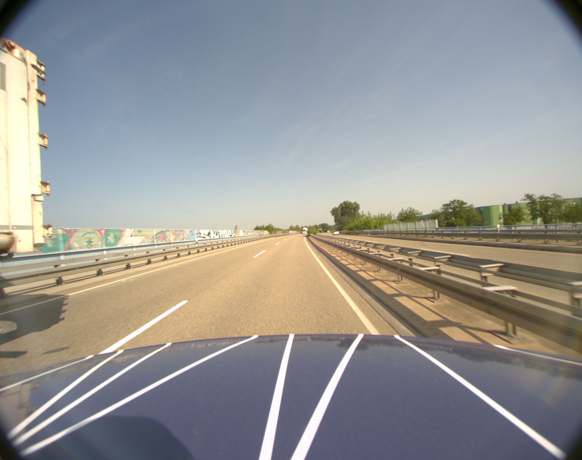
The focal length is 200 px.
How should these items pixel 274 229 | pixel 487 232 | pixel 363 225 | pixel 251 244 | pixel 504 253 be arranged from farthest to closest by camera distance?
pixel 274 229
pixel 363 225
pixel 251 244
pixel 487 232
pixel 504 253

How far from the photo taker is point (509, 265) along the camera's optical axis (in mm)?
8056

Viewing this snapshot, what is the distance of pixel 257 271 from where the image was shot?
8.56 meters

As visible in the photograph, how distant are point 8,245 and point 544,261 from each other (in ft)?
49.8

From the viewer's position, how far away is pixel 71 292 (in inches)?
244

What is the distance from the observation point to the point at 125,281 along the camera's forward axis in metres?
7.74

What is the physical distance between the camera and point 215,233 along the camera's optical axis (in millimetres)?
26105

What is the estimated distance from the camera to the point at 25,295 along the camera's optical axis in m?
6.29

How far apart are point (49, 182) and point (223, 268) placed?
7211 millimetres

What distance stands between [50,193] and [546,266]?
13.8 meters

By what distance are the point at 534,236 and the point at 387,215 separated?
53.7m

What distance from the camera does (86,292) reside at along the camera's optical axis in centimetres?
636

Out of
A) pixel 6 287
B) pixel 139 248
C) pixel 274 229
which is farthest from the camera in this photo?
pixel 274 229

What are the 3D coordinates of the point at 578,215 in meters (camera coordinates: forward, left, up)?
(70.98, -99.44, 5.69)

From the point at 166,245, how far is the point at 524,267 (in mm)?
20809

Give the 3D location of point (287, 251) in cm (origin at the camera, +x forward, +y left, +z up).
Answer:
(1645, 41, -153)

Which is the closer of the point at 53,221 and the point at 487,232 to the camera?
the point at 53,221

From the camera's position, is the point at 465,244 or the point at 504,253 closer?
the point at 504,253

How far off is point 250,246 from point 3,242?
21.4 m

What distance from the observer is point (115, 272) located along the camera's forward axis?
9635mm

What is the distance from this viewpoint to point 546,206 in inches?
2907

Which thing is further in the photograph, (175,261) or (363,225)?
(363,225)

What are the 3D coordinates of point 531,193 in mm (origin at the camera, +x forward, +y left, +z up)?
(76269, -89443, 14438)
